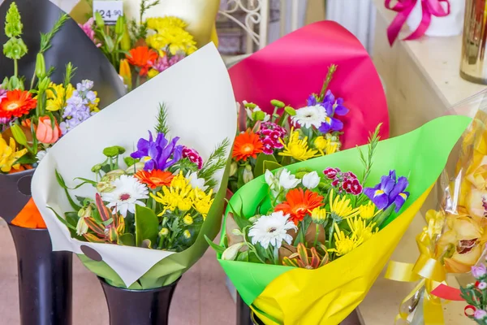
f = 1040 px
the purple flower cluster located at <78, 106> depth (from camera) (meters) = 2.132
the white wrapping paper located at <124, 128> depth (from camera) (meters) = 2.004
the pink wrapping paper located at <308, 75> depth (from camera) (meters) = 2.252
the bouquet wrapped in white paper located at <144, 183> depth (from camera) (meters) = 1.875
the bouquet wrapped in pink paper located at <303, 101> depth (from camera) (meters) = 2.266
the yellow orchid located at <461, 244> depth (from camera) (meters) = 1.825
